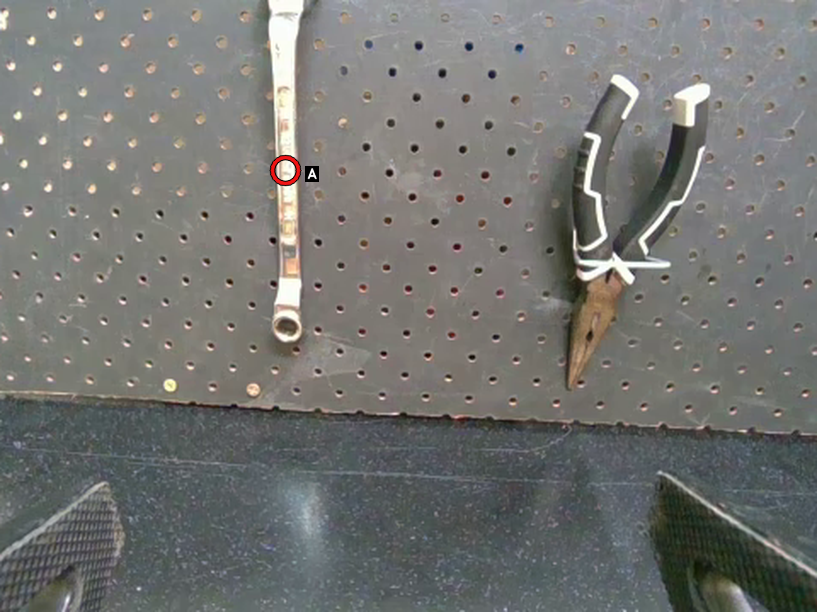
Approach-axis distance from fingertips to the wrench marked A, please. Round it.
22 centimetres
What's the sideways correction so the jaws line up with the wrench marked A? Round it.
6 centimetres left
